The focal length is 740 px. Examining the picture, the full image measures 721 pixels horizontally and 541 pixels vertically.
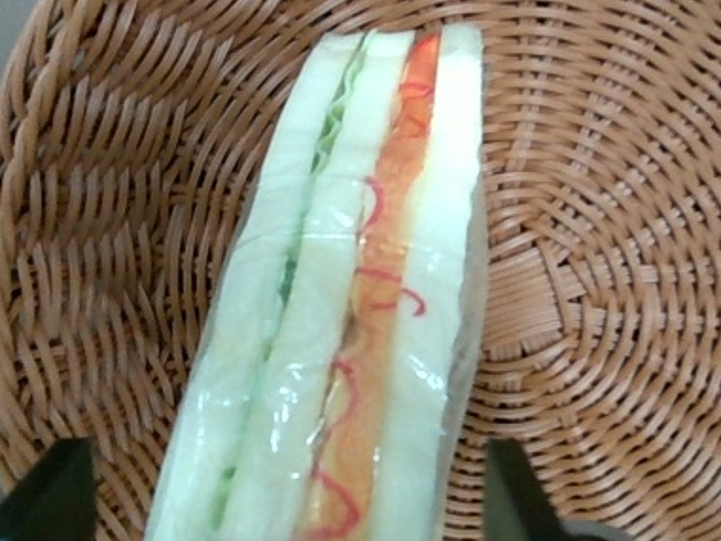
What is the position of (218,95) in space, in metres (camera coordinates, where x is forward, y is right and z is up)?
(0.221, -0.044, 0.054)

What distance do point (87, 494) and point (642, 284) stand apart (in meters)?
0.161

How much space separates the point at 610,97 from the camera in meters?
0.212

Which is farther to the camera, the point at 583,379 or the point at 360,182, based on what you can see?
the point at 583,379

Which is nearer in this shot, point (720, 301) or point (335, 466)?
point (335, 466)

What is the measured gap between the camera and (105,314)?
0.735ft

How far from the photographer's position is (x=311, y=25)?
0.712ft

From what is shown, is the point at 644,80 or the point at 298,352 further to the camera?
the point at 644,80

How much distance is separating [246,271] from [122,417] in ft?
0.323

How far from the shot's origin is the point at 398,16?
0.699ft

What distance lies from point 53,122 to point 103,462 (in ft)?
0.332

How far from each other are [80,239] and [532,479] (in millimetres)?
146

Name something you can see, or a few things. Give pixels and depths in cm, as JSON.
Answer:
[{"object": "sandwich", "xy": [328, 343], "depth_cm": 14.2}, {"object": "basket weave", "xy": [684, 233], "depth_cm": 21.7}]

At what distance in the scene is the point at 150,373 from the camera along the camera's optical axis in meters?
0.238

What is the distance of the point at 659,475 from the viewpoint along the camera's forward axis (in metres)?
0.234

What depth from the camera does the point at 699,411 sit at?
0.228 meters

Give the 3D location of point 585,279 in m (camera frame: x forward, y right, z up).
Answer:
(0.222, 0.068, -0.002)

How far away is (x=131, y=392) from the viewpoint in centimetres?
23.2
